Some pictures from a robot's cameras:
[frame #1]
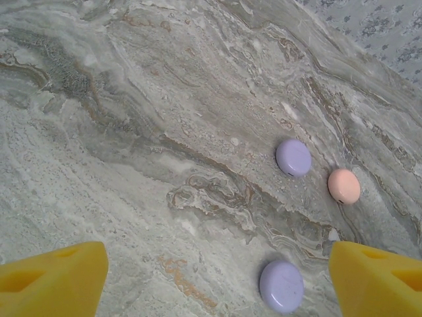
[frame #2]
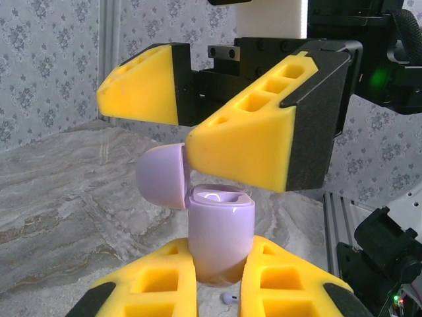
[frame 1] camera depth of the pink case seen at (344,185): 34.0cm
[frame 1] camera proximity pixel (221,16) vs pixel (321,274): pixel (321,274)
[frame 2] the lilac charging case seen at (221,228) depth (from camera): 7.2cm
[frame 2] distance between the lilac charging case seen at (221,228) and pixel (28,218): 46.5cm
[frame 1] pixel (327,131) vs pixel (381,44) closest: pixel (327,131)
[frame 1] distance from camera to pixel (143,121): 26.2cm
